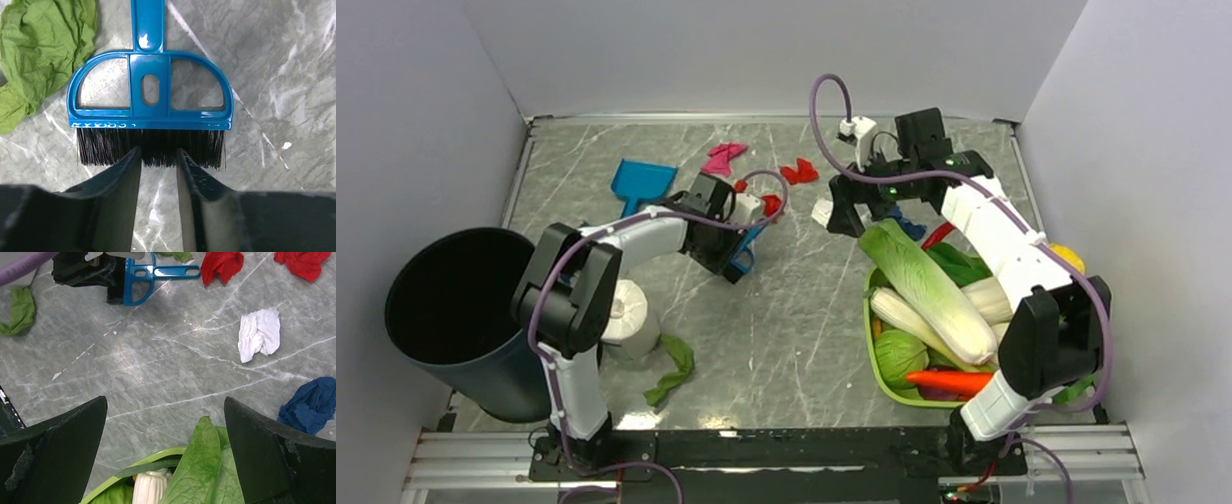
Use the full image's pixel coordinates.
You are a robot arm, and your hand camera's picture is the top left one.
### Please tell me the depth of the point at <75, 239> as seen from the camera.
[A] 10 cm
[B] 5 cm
[B]

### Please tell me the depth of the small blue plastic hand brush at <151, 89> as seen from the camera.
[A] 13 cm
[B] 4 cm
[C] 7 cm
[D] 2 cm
[A]

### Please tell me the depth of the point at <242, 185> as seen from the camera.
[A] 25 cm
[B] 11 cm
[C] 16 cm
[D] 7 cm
[C]

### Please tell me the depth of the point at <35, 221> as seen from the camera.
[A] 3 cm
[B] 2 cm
[A]

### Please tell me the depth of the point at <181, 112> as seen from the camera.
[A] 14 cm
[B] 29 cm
[A]

